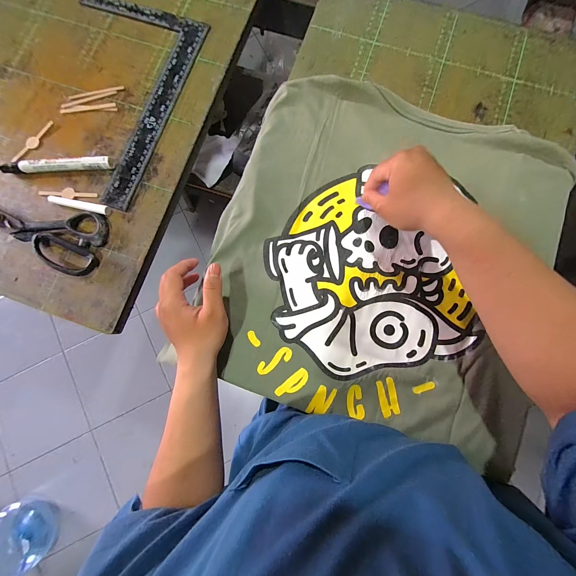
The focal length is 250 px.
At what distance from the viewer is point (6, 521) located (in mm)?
1156

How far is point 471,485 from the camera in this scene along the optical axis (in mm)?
191

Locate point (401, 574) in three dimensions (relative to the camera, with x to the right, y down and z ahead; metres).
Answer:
(0.059, 0.148, 0.129)

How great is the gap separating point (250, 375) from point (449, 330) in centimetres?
24.6

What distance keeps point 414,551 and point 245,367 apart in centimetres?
20.9

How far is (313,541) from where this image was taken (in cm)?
14.4

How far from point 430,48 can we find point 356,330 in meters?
0.43

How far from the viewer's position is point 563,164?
0.33m

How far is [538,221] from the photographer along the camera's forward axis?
0.32m

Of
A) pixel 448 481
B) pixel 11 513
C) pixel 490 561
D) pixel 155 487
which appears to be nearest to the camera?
pixel 490 561

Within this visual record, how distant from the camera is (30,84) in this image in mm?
375

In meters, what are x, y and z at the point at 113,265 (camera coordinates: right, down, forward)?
(-0.227, -0.030, 0.325)

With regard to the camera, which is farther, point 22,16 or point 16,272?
point 22,16

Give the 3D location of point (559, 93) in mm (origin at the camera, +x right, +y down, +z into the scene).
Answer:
(377, -270, 348)

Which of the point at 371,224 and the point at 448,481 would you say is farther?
the point at 371,224

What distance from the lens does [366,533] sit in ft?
0.49

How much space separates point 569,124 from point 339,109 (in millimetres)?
316

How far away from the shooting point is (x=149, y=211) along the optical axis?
1.100 feet

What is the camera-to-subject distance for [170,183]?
1.134 feet

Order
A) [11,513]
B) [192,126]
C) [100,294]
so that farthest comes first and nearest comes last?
[11,513]
[192,126]
[100,294]

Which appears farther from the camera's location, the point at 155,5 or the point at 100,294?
the point at 155,5

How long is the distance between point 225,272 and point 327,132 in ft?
0.78

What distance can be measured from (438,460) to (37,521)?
200.2cm
